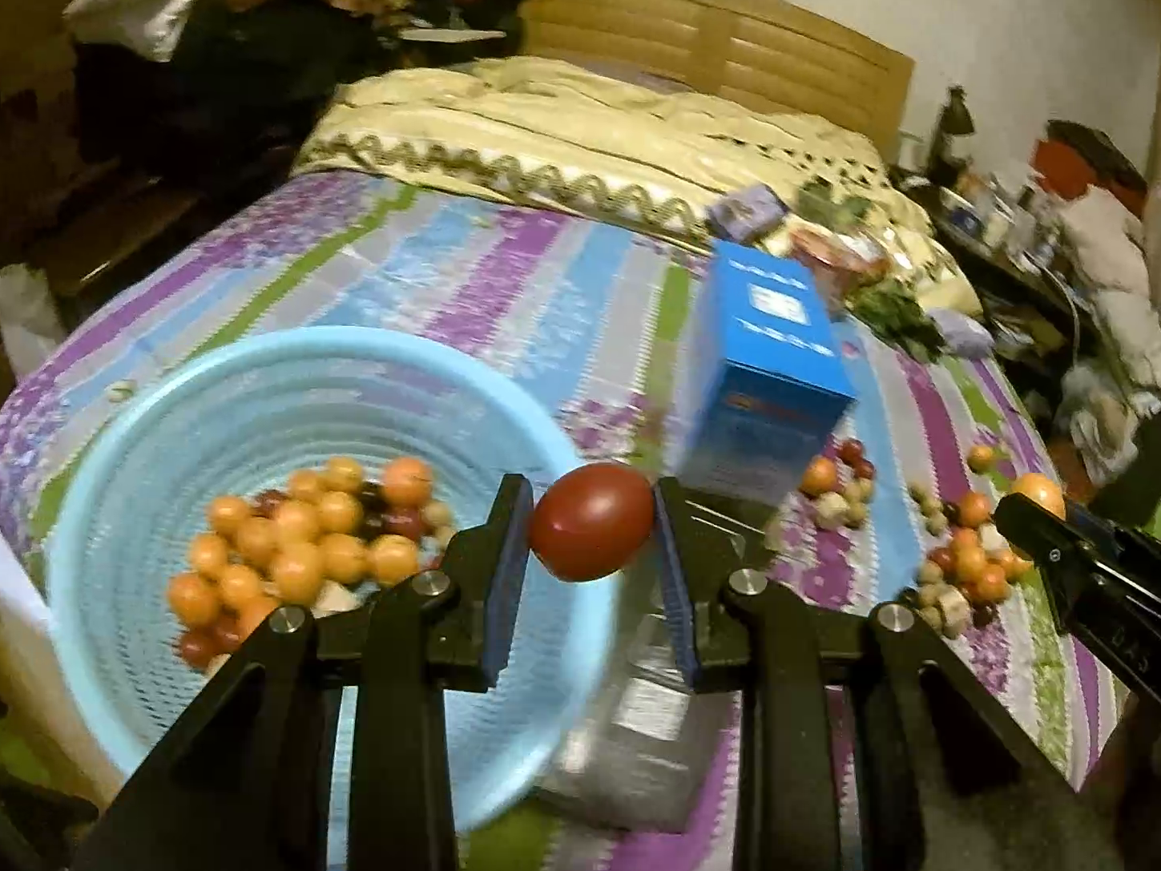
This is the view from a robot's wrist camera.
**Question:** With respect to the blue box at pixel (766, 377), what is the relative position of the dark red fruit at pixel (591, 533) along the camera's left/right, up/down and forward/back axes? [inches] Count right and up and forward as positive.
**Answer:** -4, -1, -6

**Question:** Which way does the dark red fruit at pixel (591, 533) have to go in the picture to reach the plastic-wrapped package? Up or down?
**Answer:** down

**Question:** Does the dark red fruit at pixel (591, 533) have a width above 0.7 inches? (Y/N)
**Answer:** Y

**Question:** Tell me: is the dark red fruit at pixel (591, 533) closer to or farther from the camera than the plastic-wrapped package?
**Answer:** closer

